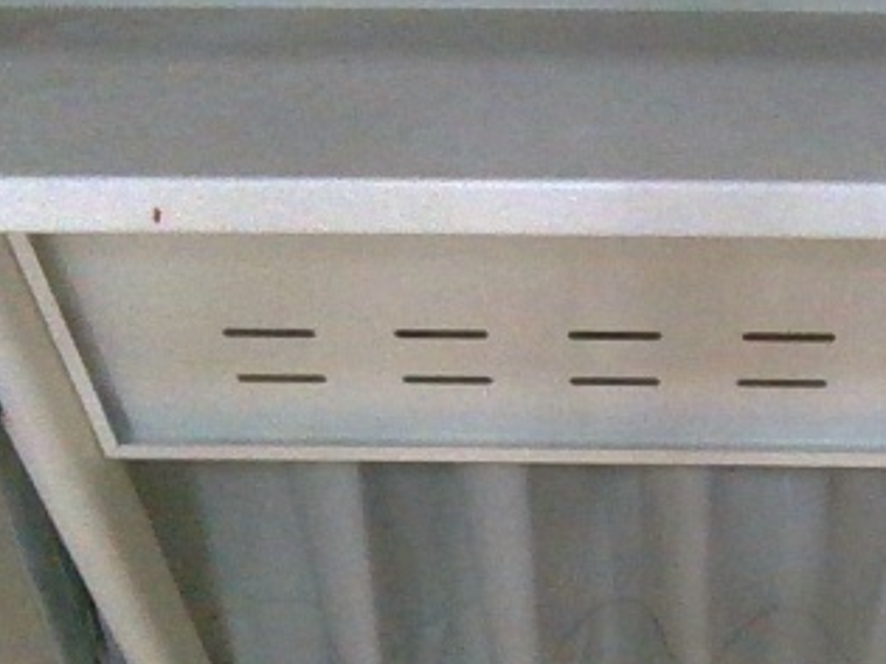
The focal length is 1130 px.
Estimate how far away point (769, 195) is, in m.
0.351
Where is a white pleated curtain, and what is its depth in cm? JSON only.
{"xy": [769, 614], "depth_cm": 76.3}
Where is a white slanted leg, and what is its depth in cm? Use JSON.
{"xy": [80, 513], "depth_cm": 59.8}
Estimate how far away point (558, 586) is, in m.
0.742
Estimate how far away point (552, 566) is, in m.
0.734
